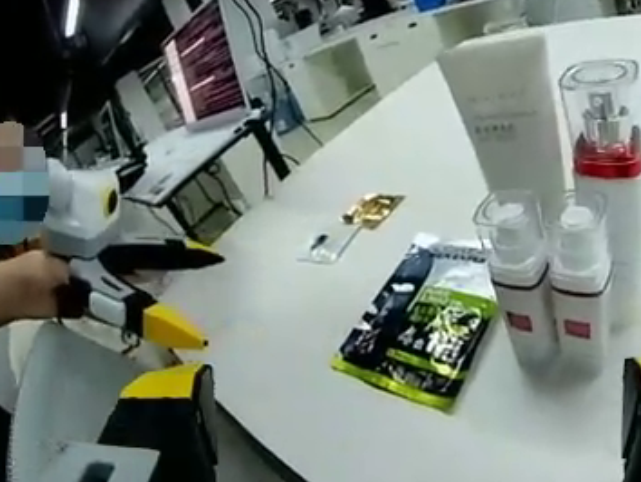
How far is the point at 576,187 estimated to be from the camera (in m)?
0.158

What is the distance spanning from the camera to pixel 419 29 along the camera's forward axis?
2.422 meters

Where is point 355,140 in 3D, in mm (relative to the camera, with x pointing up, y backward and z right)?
(193, -718, 65)

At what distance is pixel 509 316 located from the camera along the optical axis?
0.191 metres

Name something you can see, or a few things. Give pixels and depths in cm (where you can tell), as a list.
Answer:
- clear-capped bottles (560, 276)
- white plastic tube (506, 125): 17.5 cm

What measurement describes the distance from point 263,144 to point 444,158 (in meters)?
0.522

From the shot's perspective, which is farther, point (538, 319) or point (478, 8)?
point (478, 8)

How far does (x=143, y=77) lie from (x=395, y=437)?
567.6 centimetres

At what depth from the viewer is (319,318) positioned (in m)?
0.369

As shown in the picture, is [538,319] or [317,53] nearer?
[538,319]

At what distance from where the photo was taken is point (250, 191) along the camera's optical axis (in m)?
2.379

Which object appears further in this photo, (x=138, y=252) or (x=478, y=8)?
(x=478, y=8)

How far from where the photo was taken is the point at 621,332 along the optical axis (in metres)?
0.187

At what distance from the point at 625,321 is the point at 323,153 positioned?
25.31 inches

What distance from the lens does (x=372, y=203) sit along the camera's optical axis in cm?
49.3

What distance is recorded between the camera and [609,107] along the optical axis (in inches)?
4.99

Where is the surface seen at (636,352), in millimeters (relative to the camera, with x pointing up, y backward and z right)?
(-78, -171, 188)

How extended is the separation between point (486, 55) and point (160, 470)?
0.670ft
